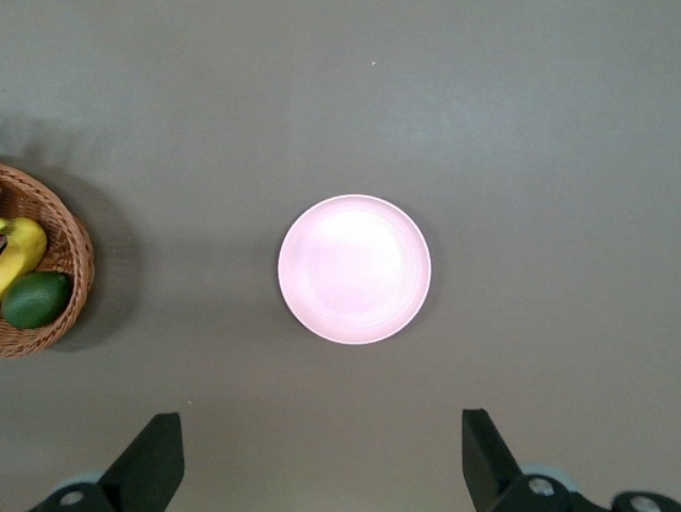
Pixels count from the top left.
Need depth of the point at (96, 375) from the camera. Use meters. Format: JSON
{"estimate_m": 0.687}
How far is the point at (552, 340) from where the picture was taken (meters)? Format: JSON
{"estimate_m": 0.638}
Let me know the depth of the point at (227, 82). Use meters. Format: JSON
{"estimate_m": 0.606}
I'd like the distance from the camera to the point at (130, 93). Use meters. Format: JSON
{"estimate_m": 0.616}
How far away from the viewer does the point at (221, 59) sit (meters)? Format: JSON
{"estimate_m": 0.602}
